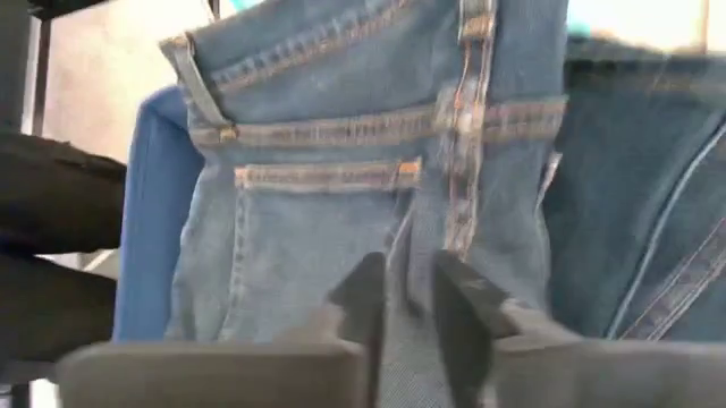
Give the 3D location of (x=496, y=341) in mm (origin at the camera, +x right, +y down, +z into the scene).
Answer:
(22, 23, 62)

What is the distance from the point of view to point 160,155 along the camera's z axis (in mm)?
269

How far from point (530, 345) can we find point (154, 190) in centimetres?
27.8

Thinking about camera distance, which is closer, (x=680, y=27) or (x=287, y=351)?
(x=287, y=351)

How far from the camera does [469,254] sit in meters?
0.12

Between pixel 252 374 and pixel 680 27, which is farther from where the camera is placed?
pixel 680 27

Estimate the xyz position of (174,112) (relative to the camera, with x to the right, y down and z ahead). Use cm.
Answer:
(-14.0, -6.8, 26.8)

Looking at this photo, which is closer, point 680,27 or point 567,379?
point 567,379

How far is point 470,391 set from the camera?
7.6 cm

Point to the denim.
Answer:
(411, 266)

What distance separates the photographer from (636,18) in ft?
0.99

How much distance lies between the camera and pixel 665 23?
0.972ft

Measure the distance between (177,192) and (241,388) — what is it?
279mm

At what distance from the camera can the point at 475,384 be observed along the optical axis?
73 mm

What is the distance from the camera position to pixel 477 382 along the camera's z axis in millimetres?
72

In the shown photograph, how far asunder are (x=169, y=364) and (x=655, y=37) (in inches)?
15.56

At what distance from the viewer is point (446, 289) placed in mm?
88
